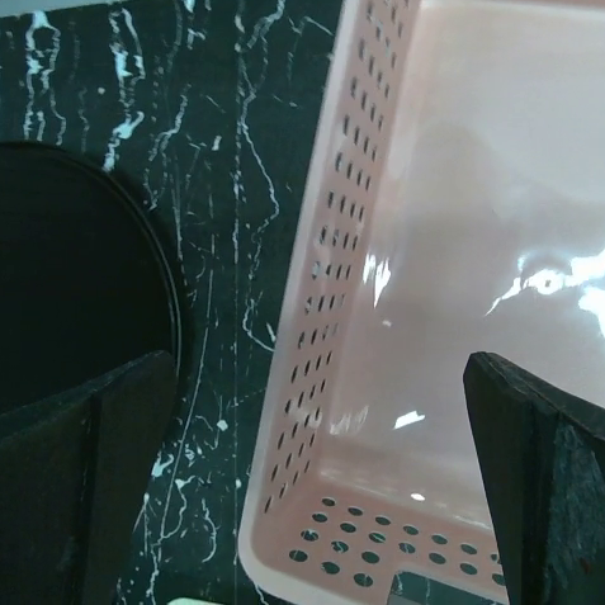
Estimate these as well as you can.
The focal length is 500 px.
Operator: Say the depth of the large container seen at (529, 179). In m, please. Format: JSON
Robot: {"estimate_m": 0.249}
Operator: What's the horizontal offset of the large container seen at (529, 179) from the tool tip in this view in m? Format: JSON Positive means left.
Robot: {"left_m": -0.102}
